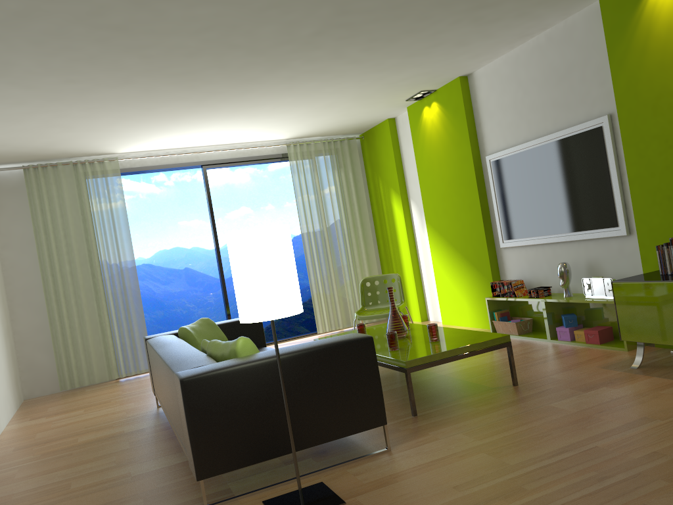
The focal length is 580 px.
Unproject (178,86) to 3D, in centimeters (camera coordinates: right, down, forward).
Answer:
(-130, -137, 481)

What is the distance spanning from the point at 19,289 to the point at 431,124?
5.00m

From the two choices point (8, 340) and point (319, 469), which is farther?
point (8, 340)

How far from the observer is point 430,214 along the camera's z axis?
6867 millimetres

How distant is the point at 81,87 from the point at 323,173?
3.86 m

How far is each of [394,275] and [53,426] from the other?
3.44 meters

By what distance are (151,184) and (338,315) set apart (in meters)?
7.15

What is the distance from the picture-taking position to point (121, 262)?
22.5ft

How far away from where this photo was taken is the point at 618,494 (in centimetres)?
222

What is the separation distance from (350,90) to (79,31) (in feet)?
9.44

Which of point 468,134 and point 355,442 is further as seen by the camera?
point 468,134

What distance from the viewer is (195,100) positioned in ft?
17.4

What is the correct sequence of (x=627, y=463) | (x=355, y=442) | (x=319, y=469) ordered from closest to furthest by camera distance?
(x=627, y=463) → (x=319, y=469) → (x=355, y=442)

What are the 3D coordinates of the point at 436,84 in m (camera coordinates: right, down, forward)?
(1.05, -1.77, 6.13)

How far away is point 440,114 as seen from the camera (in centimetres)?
635

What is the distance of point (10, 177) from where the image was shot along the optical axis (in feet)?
21.6

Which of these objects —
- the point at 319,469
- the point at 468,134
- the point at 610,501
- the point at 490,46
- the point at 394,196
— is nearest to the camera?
the point at 610,501

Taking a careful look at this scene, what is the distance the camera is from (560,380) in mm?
3862

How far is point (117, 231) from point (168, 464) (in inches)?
159

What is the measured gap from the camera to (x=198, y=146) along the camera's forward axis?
7.23 m

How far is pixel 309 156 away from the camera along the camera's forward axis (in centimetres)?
785

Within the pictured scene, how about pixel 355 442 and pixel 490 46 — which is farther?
pixel 490 46

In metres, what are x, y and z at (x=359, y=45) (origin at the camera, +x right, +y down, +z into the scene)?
(0.18, -1.61, 4.53)
